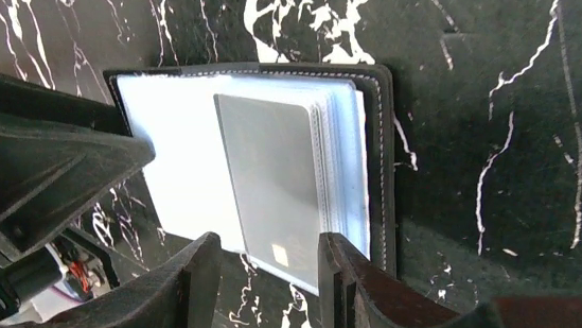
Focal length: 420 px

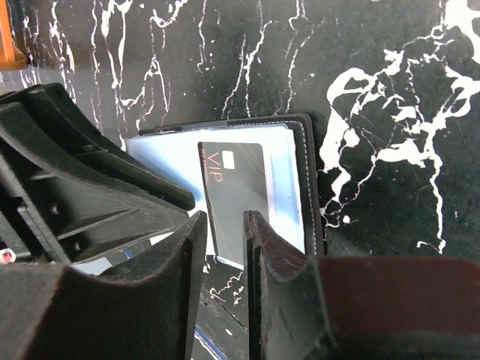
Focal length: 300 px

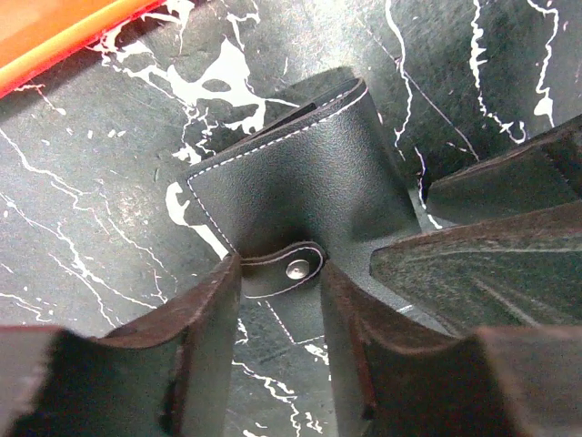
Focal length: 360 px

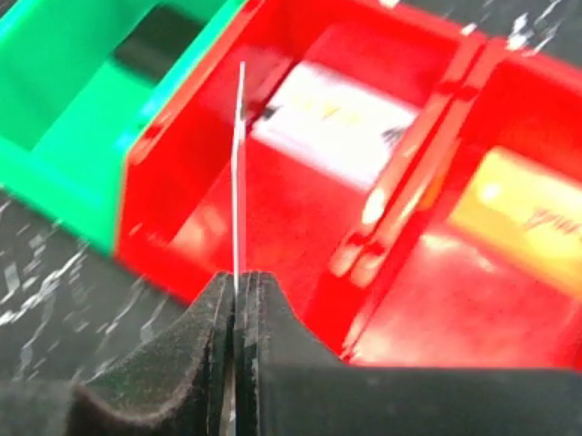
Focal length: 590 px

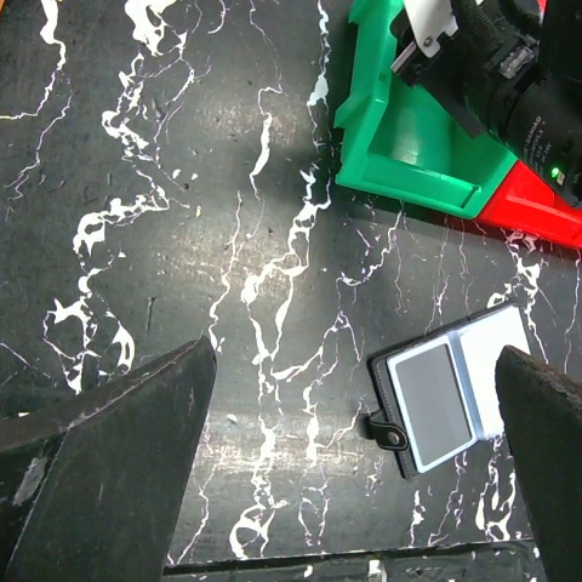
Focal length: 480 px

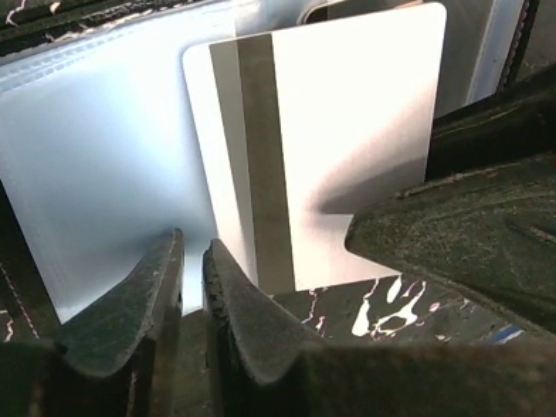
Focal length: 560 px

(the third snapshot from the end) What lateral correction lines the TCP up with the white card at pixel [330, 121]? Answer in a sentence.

That's 0.047m right.

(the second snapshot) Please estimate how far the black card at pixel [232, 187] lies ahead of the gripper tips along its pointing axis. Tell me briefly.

The black card at pixel [232, 187]: 0.033m.

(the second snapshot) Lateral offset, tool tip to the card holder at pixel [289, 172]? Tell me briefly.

0.034m right or so.

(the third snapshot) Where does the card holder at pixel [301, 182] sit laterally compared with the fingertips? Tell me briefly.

Approximately 0.008m right.

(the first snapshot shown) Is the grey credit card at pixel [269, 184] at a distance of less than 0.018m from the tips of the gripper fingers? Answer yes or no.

No

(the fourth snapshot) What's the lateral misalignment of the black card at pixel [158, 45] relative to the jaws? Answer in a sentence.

It's 0.064m left.

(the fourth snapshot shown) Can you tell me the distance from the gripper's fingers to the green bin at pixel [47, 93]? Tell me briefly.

0.276m in a straight line.

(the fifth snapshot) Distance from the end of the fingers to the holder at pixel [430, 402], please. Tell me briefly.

0.246m away.

